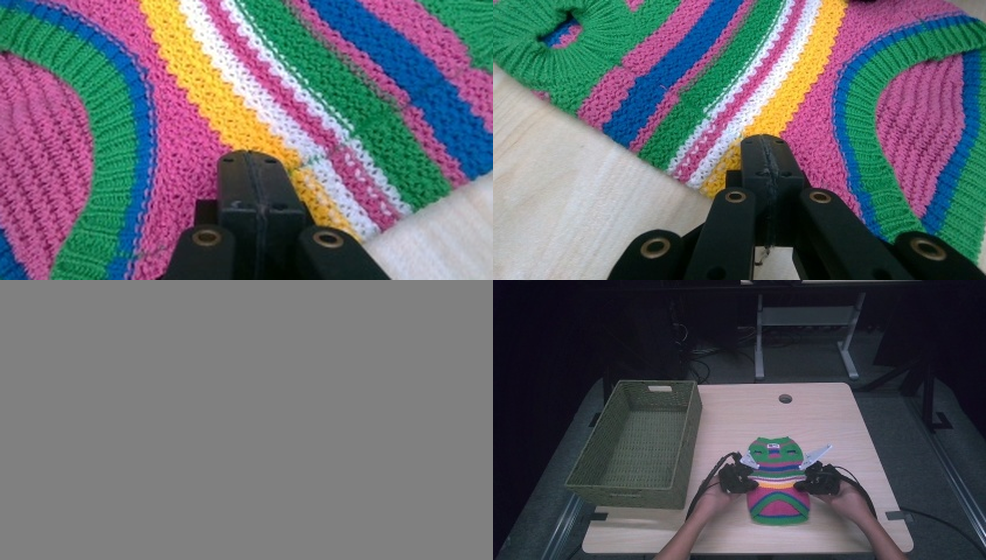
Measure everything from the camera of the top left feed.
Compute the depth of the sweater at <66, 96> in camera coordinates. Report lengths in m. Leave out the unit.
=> 0.114
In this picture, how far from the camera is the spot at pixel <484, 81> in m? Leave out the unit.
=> 0.106
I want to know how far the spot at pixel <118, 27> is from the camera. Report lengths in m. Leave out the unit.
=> 0.122
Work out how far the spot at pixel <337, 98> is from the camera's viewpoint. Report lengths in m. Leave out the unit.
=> 0.105
